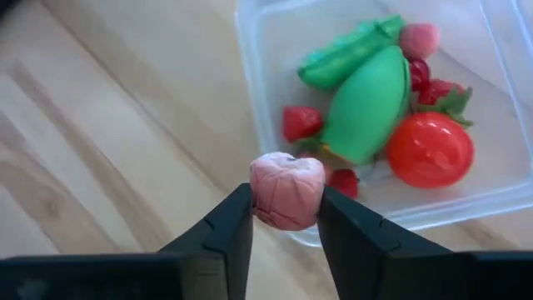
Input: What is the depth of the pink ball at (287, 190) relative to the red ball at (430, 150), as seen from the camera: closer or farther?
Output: closer
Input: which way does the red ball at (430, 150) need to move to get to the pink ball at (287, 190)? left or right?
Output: left
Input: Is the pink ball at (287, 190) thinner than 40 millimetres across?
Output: yes
